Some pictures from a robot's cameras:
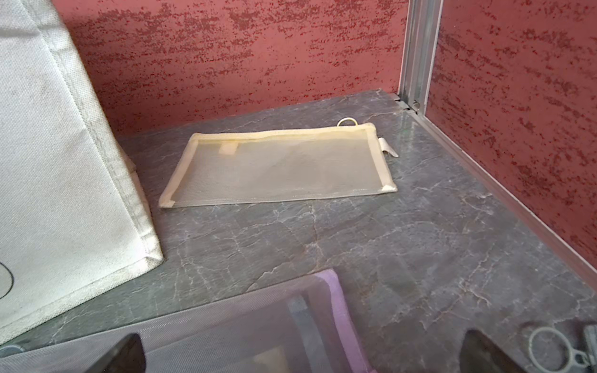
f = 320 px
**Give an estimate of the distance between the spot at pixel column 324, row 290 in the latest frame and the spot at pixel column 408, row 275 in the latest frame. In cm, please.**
Roughly 6.4 centimeters in a straight line.

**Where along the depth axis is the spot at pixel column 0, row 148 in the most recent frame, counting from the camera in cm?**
Looks like 17.7 centimeters.

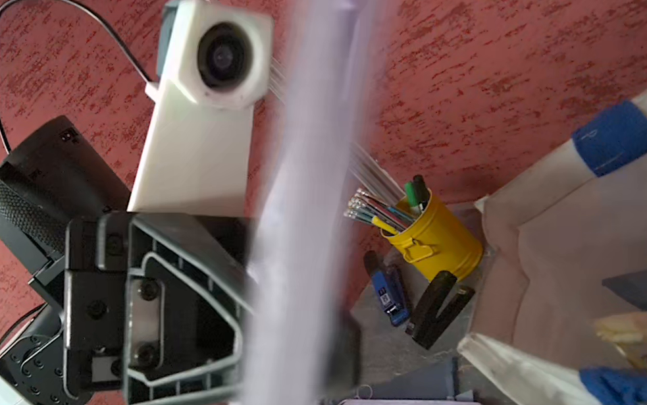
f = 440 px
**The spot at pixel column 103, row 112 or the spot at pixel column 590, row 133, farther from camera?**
The spot at pixel column 103, row 112, I'd say.

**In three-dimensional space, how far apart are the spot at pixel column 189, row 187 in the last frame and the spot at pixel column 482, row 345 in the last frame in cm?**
Straight line: 19.4 centimeters.

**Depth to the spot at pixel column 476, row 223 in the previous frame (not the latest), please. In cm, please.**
Maybe 27.6 centimeters.

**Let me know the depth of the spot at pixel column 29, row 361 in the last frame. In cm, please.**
Roughly 23.2 centimeters from the viewpoint.

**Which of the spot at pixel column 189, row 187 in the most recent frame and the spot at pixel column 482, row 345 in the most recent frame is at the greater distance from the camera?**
The farther one is the spot at pixel column 482, row 345 in the most recent frame.

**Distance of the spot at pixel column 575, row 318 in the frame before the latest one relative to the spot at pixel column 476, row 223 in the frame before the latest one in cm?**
The distance is about 8.6 centimeters.

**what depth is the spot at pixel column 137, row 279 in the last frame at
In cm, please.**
14.5 centimeters from the camera.

